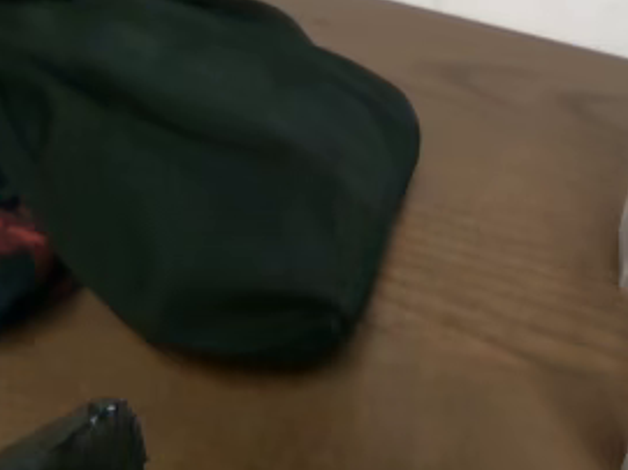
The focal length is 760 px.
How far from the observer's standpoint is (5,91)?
0.271 m

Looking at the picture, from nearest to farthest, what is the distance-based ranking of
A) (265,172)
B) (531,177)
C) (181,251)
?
(181,251)
(265,172)
(531,177)

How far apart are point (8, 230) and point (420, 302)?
16.2cm

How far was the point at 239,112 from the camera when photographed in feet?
0.995

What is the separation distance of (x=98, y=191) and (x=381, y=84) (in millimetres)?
195

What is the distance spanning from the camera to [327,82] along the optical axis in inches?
14.78

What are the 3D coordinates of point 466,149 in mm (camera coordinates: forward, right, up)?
(439, 90, 51)

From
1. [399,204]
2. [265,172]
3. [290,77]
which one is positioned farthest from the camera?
[399,204]

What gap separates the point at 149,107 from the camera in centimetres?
28.4

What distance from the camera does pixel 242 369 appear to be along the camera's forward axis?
307mm

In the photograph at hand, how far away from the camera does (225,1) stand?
430mm

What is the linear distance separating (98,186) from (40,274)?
0.163 feet

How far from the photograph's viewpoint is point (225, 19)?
1.303ft

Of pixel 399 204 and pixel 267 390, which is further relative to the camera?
pixel 399 204

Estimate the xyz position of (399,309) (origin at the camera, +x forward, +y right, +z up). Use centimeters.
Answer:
(33.5, 3.8, -3.2)

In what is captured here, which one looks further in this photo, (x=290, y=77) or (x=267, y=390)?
(x=290, y=77)

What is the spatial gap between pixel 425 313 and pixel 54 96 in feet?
0.554

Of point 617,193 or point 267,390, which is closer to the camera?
point 267,390

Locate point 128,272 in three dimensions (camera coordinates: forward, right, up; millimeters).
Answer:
(255, -56, -11)

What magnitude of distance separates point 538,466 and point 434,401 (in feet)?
0.154

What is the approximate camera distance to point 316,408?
29.4 cm

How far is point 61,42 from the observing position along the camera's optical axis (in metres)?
0.296

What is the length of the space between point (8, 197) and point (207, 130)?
69mm
